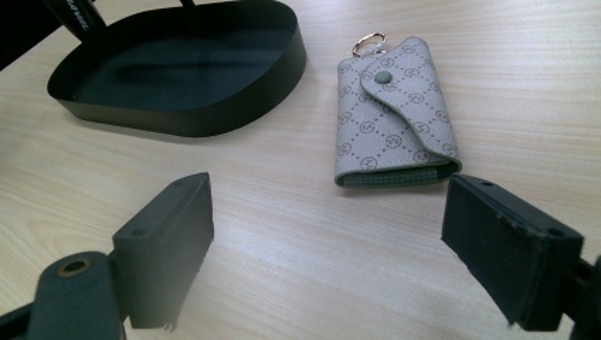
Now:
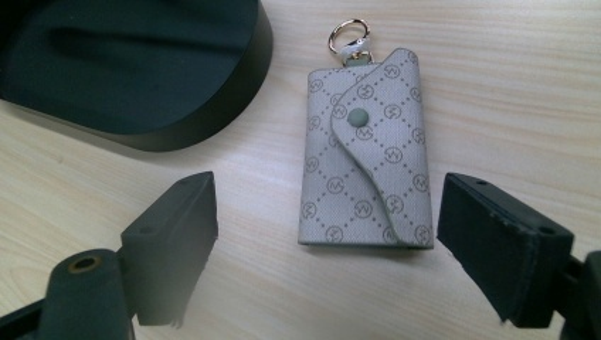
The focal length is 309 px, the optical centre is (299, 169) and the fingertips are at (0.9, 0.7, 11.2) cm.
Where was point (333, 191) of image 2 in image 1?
[366, 132]
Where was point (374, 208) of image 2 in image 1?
[404, 139]
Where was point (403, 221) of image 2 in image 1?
[431, 139]
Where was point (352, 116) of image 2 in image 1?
[378, 76]
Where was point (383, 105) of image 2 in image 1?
[403, 69]
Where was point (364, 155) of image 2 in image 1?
[391, 99]
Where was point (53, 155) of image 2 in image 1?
[109, 149]
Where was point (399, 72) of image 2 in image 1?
[414, 50]
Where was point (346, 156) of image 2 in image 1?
[375, 105]
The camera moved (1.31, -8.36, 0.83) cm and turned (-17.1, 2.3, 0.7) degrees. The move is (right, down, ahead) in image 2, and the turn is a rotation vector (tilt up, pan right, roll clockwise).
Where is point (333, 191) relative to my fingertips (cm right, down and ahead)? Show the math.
Match in image 1: (366, 132)
Lens distortion: small
Without the rotation = (366, 132) rotated by (17.1, -2.3, -0.7) degrees = (357, 32)
Disparity in y = 32 - 191 = -159 px
Pixels from centre = 32 - 169 = -137 px
Depth = (focal length · move down - pixels from centre · move ahead) / disparity = (309 · (-8.36) - (-137) · 0.83) / (-159) = (-2583.24 - (-113.71)) / (-159) = -2469.53 / (-159) = 15.5 cm
Right of the camera = (x - centre x) · depth / focal length = (333 - 299) · 15.5 / 309 = 1.7 cm
Down from the camera = (y - centre y) · depth / focal length = (191 - 169) · 15.5 / 309 = 1.1 cm
Offset = (right, down, depth) - fingertips = (1.7, 1.1, 15.5) - (0.9, 0.7, 11.2) = (0.8, 0.4, 4.3) cm
Between the fingers? no
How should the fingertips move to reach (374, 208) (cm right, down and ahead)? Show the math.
Match in image 1: (404, 139)
Lens distortion: small
Without the rotation = (404, 139) rotated by (17.1, -2.3, -0.7) degrees = (397, 40)
Disparity in y = 40 - 208 = -168 px
Pixels from centre = 40 - 169 = -129 px
Depth = (focal length · move down - pixels from centre · move ahead) / disparity = (309 · (-8.36) - (-129) · 0.83) / (-168) = (-2583.24 - (-107.07)) / (-168) = -2476.17 / (-168) = 14.7 cm
Right of the camera = (x - centre x) · depth / focal length = (374 - 299) · 14.7 / 309 = 3.6 cm
Down from the camera = (y - centre y) · depth / focal length = (208 - 169) · 14.7 / 309 = 1.9 cm
Offset = (right, down, depth) - fingertips = (3.6, 1.9, 14.7) - (0.9, 0.7, 11.2) = (2.7, 1.2, 3.5) cm
Between the fingers? no
